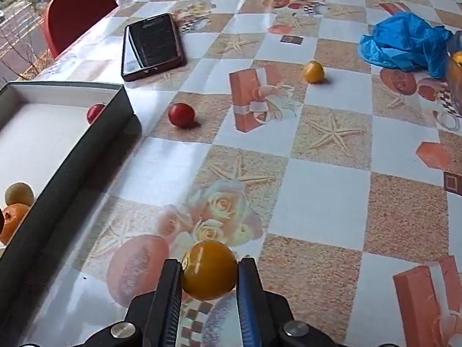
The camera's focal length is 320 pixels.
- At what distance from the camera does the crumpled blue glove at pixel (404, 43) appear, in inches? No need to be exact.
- 10 inches
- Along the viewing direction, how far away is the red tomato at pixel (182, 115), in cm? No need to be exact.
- 27 centimeters
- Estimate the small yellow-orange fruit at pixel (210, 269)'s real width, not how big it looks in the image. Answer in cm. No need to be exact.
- 2 centimeters
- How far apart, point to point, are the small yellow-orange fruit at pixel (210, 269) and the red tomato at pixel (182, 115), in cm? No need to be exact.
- 18 centimeters
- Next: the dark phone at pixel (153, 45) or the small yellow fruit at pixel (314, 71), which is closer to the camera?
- the small yellow fruit
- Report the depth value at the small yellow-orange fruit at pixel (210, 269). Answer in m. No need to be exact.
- 0.11 meters
